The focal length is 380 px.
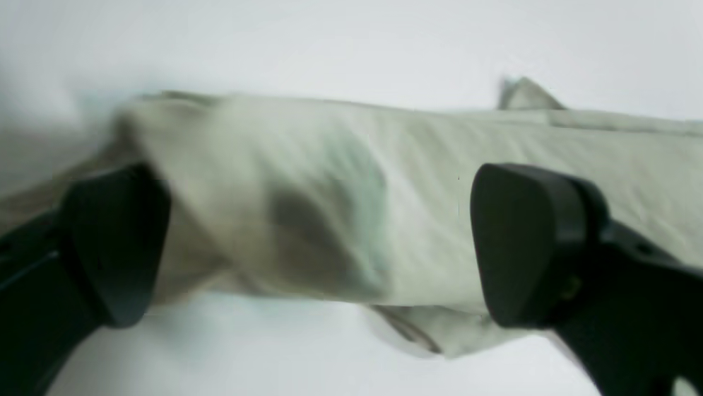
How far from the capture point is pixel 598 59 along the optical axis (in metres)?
0.26

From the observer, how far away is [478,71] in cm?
23.1

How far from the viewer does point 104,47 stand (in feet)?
0.57

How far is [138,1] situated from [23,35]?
5.4 centimetres

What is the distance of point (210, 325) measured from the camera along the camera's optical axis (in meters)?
0.15

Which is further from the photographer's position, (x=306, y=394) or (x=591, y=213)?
(x=306, y=394)

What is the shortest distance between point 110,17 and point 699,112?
362mm

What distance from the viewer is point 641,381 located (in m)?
0.06

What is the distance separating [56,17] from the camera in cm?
17.4

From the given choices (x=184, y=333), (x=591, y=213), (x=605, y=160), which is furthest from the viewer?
(x=605, y=160)

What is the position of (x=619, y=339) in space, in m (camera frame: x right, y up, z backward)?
(0.044, -0.024, -0.065)

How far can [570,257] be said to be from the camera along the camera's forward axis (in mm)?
70

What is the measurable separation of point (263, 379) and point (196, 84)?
0.14 meters

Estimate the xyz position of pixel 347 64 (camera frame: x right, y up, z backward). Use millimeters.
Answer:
(-3, 71, -208)

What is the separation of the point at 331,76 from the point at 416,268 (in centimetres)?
10.7

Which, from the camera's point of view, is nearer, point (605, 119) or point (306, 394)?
point (306, 394)

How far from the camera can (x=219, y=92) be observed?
0.18 meters

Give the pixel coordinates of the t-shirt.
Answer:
(437, 158)
